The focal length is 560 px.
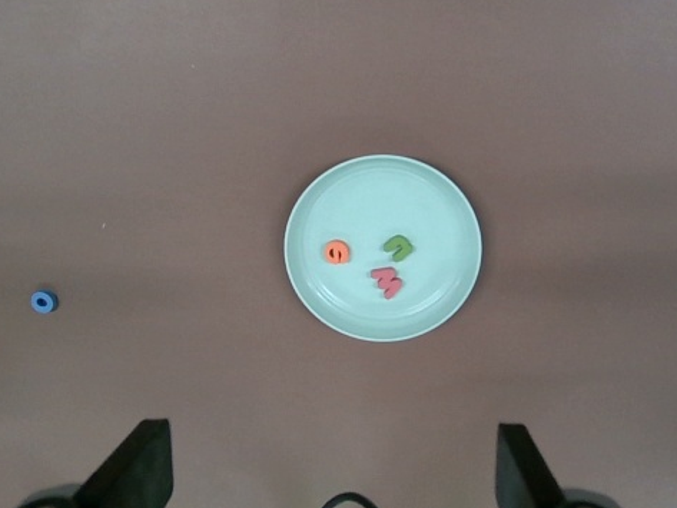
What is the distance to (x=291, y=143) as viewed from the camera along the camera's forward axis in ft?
1.82

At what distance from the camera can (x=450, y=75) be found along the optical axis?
1.700 feet

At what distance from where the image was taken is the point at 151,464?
0.14 m

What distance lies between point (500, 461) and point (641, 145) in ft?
1.59

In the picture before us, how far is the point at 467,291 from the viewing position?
0.56 m

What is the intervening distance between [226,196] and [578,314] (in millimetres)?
395

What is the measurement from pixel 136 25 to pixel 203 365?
36.8 centimetres

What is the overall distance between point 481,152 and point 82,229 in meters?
0.43

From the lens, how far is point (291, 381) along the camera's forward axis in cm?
64.6

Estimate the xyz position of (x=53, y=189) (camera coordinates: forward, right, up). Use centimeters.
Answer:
(59.7, -29.8, 6.8)

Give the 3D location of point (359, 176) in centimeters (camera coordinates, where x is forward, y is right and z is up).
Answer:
(55.0, 2.2, 7.7)

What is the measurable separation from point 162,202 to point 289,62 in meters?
0.20

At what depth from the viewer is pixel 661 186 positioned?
0.53 m

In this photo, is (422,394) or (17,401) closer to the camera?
(422,394)

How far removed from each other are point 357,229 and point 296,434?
0.27 m

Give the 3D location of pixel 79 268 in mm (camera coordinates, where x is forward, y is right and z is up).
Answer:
(624, -282, -15)

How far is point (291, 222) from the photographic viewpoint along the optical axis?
0.56 metres

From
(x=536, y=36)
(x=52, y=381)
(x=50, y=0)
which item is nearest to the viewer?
(x=536, y=36)

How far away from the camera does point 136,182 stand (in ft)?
1.92

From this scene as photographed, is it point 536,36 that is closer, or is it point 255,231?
point 536,36

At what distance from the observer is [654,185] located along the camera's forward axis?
532 mm

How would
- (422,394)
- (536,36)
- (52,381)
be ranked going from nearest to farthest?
(536,36)
(422,394)
(52,381)

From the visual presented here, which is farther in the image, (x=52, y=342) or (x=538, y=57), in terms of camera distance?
(x=52, y=342)
